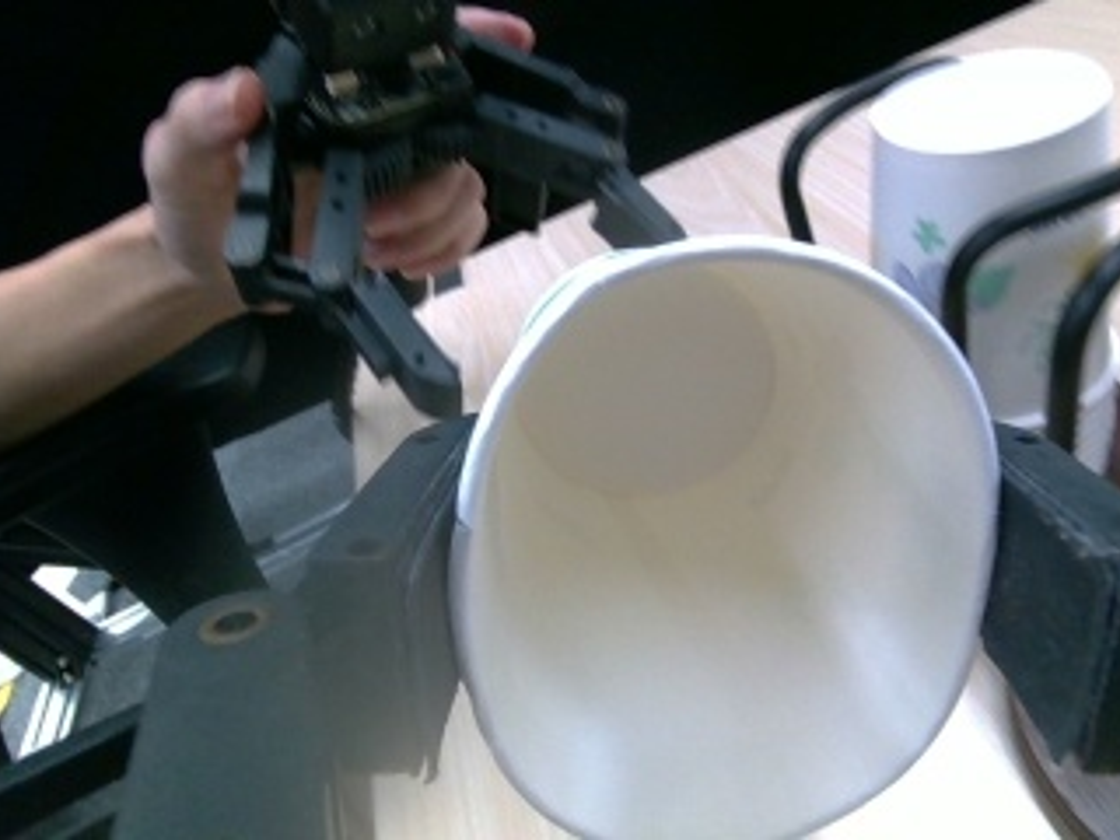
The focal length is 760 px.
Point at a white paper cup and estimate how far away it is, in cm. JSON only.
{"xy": [722, 540], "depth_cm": 13.2}
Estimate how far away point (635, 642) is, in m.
0.106
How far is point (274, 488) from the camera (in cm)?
163.2
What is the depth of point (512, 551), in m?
0.098
